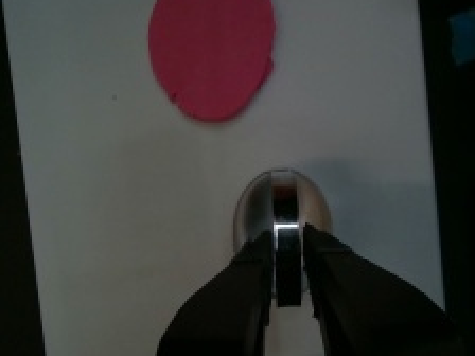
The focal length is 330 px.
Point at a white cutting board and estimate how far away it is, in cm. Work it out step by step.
Position in the image: (88, 215)
Edge pixels: (24, 167), (426, 117)
Size in the image = √((426 − 24)² + (167 − 117)²) = 405 px
True size ≈ 26.6 cm
Depth = focal length × true size / size in the image = 330 × 26.6 / 405 = 21.7 cm
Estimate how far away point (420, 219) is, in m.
0.21
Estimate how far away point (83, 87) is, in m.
0.22
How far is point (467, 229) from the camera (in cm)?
21.2
